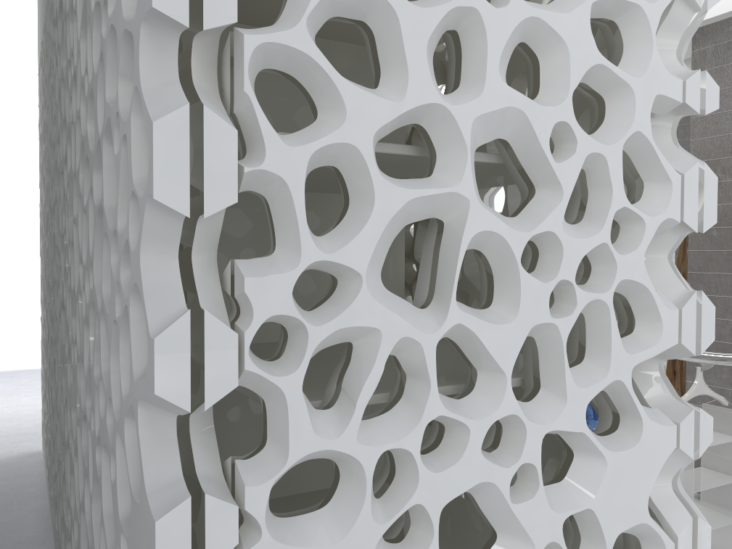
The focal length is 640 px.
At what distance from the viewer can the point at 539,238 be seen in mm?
1274

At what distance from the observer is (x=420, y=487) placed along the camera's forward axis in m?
1.11

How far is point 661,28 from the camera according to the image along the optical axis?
1.48 m

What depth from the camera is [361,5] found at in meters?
1.06

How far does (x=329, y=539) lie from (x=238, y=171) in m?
0.60

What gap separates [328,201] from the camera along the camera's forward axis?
204cm

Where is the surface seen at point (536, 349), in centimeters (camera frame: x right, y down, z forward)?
(36, 16, 136)

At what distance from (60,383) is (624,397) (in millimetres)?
2551

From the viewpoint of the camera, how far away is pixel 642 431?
1.38 metres

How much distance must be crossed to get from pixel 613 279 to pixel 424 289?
0.42 meters

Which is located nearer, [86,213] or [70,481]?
[86,213]

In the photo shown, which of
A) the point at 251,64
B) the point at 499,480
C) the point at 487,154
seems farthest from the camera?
the point at 487,154

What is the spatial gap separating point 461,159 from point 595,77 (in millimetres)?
406

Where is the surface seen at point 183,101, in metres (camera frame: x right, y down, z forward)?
(-0.26, -0.25, 0.92)

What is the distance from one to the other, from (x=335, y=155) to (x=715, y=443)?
8.75 ft

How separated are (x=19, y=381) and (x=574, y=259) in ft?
28.3

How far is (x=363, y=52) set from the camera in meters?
2.09

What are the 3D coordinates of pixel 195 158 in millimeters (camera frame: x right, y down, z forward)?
(-258, -176, 974)

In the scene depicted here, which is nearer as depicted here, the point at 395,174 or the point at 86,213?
the point at 395,174

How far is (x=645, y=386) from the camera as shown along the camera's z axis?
1.54m

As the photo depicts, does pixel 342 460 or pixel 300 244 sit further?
pixel 342 460

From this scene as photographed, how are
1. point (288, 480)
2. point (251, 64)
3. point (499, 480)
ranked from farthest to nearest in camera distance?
point (288, 480), point (499, 480), point (251, 64)

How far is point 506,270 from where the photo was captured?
1.22 metres
